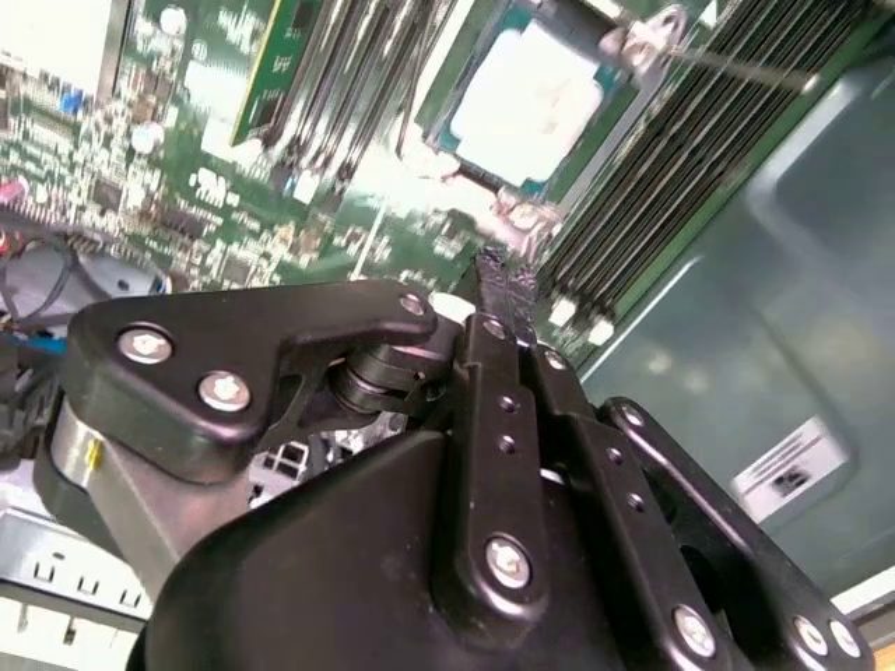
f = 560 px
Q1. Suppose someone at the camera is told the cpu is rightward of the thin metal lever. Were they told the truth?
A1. no

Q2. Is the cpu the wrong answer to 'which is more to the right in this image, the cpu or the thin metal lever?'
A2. yes

